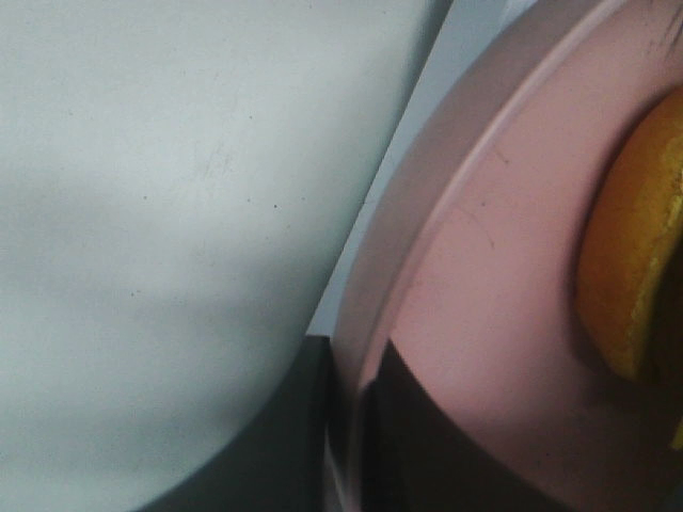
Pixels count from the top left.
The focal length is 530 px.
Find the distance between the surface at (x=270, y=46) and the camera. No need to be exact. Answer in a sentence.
Relative to the camera, the surface at (x=270, y=46) sits at a depth of 18cm.
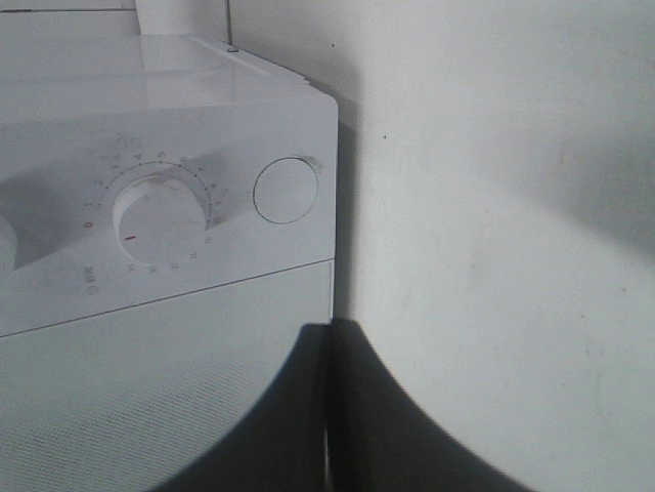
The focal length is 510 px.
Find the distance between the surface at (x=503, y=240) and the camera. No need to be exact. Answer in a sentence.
Relative to the camera, the surface at (x=503, y=240) sits at a depth of 19cm.
